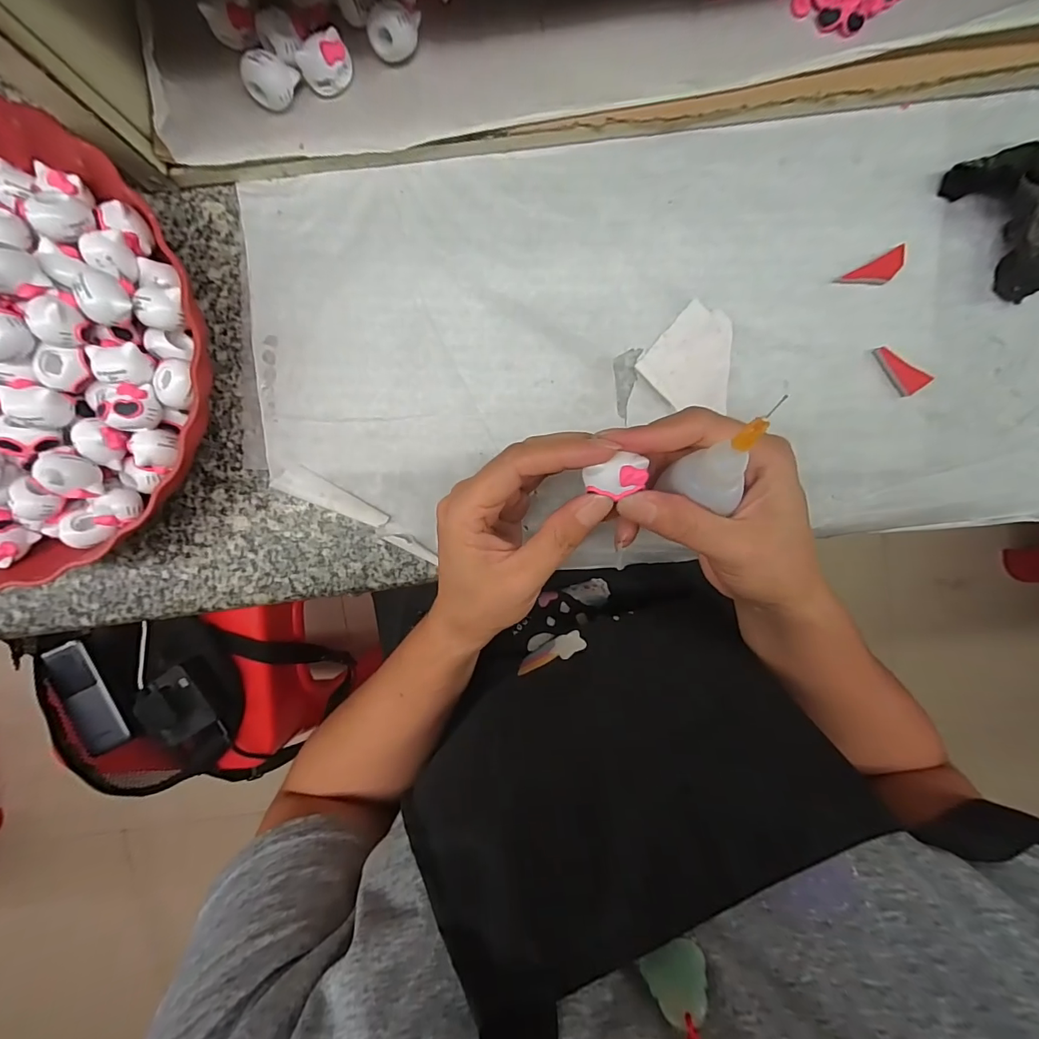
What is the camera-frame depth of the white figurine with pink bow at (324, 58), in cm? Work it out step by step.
Edge pixels: (310, 35), (340, 94)
Real size across the view ≈ 3.4 cm
Size in pixels = √((340 - 310)² + (94 - 35)²) = 66 px
Focal length ≈ 460 px
Distance = focal length × real size / size in pixels = 460 × 3.4 / 66 = 23.7 cm
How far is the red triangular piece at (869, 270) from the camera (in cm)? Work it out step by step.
Edge pixels: (834, 283), (905, 245)
Real size across the view ≈ 4.6 cm
Size in pixels = √((905 - 834)² + (283 - 245)²) = 81 px
Distance = focal length × real size / size in pixels = 460 × 4.6 / 81 = 26.1 cm
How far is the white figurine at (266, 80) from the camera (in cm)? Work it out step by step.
Edge pixels: (239, 61), (294, 98)
Real size across the view ≈ 3.4 cm
Size in pixels = √((294 - 239)² + (98 - 61)²) = 66 px
Distance = focal length × real size / size in pixels = 460 × 3.4 / 66 = 23.7 cm
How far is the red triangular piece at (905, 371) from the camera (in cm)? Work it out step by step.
Edge pixels: (872, 350), (927, 385)
Real size across the view ≈ 3.8 cm
Size in pixels = √((927 - 872)² + (385 - 350)²) = 65 px
Distance = focal length × real size / size in pixels = 460 × 3.8 / 65 = 26.9 cm
